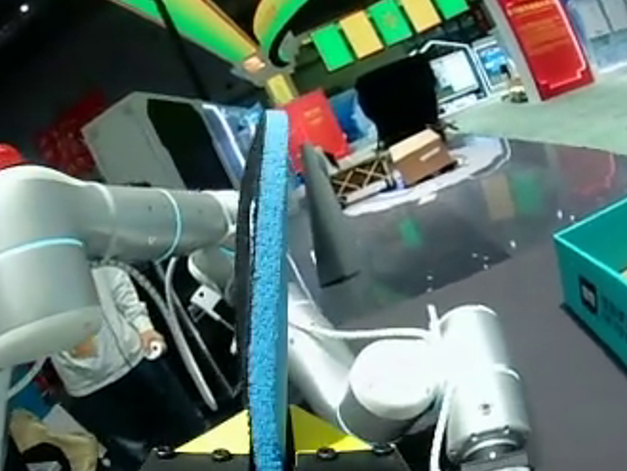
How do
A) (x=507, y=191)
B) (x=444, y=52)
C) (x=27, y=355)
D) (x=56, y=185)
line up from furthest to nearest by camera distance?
(x=444, y=52)
(x=507, y=191)
(x=56, y=185)
(x=27, y=355)

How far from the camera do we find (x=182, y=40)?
6364 mm

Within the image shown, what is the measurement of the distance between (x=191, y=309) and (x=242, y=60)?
6.275 meters

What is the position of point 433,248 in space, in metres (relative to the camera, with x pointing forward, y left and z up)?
(3.346, -1.026, -0.102)

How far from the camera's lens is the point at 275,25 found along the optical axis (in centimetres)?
673.8

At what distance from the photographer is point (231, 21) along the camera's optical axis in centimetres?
668.7

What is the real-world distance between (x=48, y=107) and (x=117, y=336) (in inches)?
240.04

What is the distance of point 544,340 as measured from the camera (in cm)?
58.9

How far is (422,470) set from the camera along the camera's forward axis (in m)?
0.466

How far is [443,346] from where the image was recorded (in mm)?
451

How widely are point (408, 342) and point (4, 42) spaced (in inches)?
291.99

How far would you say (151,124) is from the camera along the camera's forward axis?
15.948 ft

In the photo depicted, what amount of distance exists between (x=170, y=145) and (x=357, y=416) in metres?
5.256

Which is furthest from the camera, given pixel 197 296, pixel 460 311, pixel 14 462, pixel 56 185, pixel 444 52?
pixel 444 52

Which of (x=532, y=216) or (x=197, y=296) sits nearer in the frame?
(x=197, y=296)

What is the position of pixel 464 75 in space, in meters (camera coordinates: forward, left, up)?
(6.775, -2.844, 2.996)

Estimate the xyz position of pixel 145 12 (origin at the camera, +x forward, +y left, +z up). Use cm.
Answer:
(586.0, 280.4, 397.5)

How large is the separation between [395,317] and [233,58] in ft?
23.568

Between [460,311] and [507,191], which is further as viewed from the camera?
[507,191]

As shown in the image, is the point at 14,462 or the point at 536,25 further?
the point at 536,25

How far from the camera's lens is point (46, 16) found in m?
4.932

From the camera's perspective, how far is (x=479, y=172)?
475.4 centimetres

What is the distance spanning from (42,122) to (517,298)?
23.130 feet
